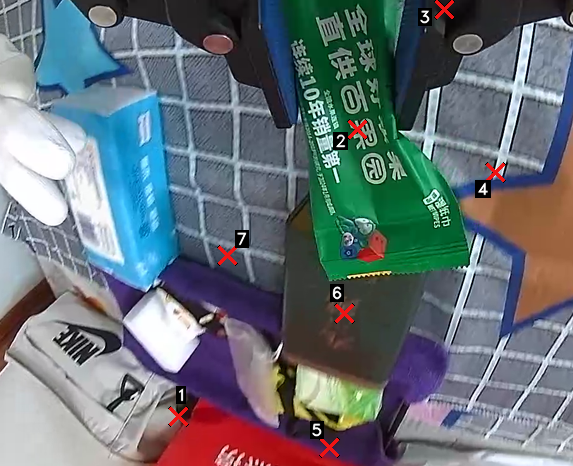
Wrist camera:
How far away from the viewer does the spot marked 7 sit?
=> 0.331 meters
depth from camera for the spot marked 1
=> 0.473 meters
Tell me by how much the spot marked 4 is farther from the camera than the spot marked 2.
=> 0.076 meters
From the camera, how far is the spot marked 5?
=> 0.401 meters
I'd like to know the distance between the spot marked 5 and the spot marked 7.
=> 0.258 meters
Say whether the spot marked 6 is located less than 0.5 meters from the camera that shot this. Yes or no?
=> Yes
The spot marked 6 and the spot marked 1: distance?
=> 0.375 meters
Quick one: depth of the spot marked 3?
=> 0.065 meters
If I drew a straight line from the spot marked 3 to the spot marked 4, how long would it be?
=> 0.152 meters
